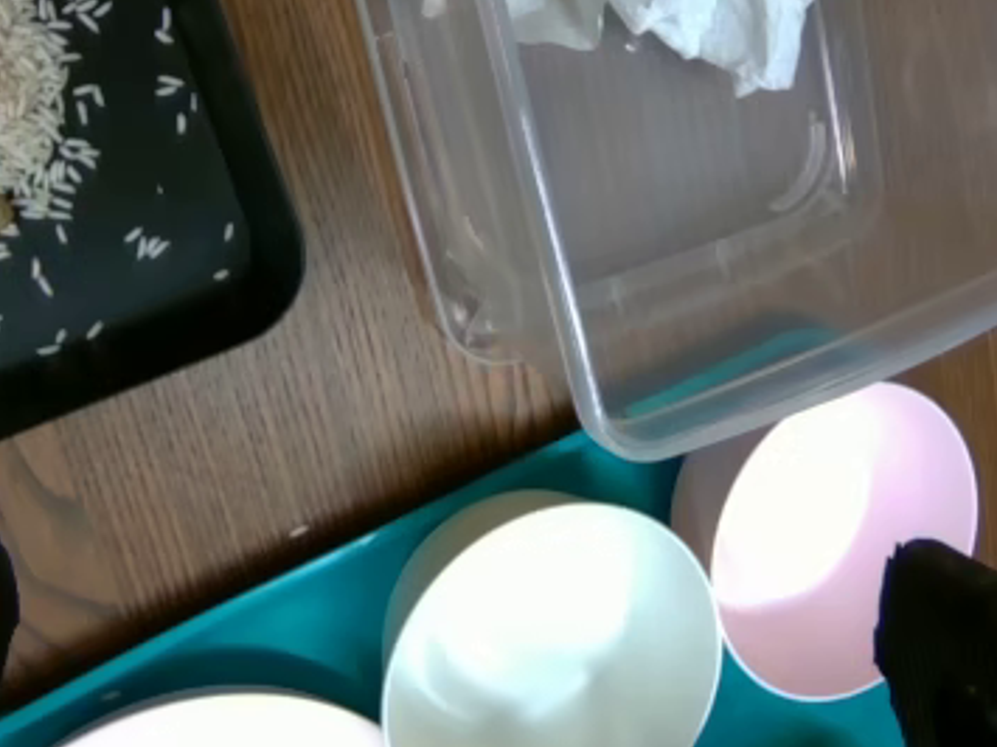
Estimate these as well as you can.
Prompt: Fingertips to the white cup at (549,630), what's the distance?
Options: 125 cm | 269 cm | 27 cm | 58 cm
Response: 27 cm

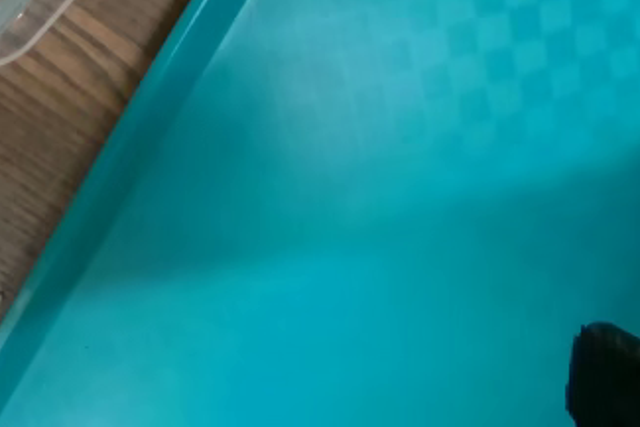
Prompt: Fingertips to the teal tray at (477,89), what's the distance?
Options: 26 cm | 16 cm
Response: 16 cm

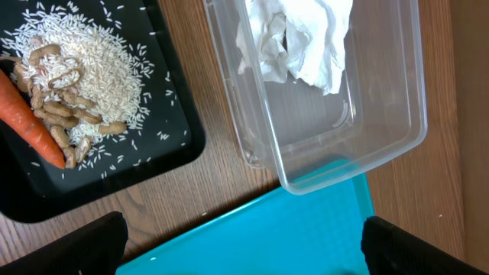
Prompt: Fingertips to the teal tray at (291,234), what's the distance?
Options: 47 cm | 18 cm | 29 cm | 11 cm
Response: 29 cm

